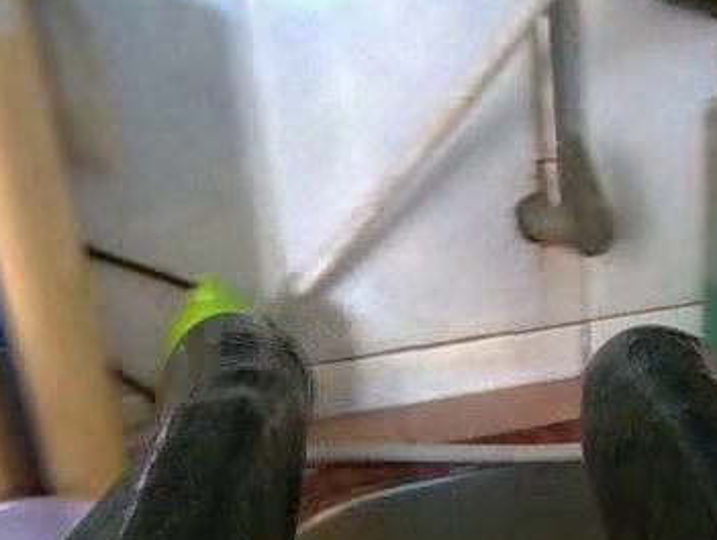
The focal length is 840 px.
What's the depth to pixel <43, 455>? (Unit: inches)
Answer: 12.6 inches
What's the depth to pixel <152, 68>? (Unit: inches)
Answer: 18.1 inches
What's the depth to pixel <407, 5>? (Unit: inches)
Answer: 18.8 inches
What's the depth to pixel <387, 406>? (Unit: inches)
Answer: 20.3 inches
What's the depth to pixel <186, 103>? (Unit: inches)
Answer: 18.4 inches
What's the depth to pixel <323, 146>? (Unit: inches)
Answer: 19.0 inches
